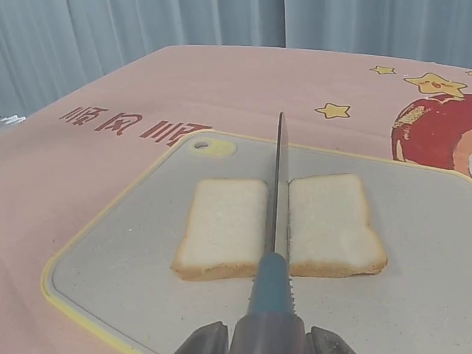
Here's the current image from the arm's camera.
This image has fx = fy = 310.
**What's the distance to the bread near (332, 235) from the camera position?**
17.0 cm

**What's the grasp width for the bread near (332, 235)?**
4.6 cm

